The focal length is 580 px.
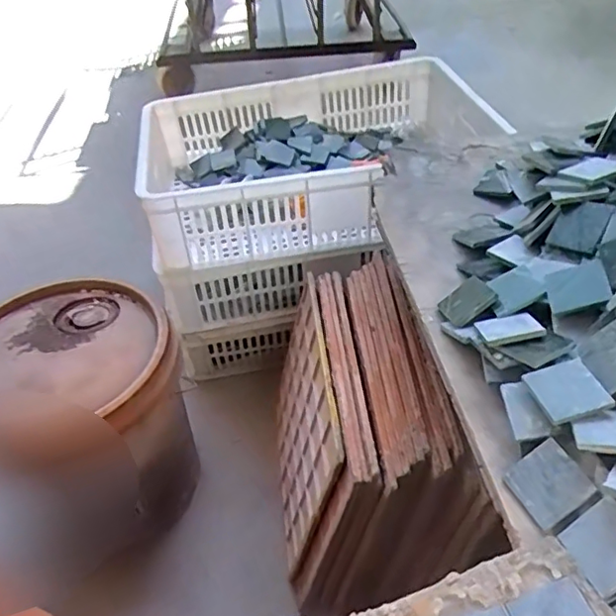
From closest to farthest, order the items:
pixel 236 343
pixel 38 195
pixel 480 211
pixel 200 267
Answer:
pixel 480 211
pixel 200 267
pixel 236 343
pixel 38 195

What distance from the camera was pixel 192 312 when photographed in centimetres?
91.1

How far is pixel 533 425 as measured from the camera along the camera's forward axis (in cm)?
45.0

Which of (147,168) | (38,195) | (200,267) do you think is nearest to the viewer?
(147,168)

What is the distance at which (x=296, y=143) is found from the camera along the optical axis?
949 mm

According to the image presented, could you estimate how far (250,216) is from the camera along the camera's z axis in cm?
80.6

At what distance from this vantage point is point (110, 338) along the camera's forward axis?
0.71 m

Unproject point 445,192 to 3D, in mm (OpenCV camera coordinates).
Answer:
(165, -139, 699)

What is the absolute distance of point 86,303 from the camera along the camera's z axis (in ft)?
2.48

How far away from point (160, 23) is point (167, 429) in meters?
0.76

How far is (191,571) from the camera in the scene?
2.870 feet

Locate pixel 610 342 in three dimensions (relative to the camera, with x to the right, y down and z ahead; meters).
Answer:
(0.231, 0.026, 0.444)

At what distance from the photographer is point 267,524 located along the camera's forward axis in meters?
0.89

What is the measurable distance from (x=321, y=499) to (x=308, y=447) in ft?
0.34

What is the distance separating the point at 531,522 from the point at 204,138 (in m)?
0.75

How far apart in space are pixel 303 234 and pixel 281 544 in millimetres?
463

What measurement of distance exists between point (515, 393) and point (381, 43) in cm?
118.2

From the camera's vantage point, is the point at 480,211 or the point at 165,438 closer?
the point at 480,211

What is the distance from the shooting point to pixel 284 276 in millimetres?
914

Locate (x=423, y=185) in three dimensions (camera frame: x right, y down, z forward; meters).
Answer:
(0.140, -0.149, 0.707)

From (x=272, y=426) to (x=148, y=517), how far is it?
0.25 metres

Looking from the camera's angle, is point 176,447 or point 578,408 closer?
point 578,408

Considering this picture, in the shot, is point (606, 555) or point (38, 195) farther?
point (38, 195)
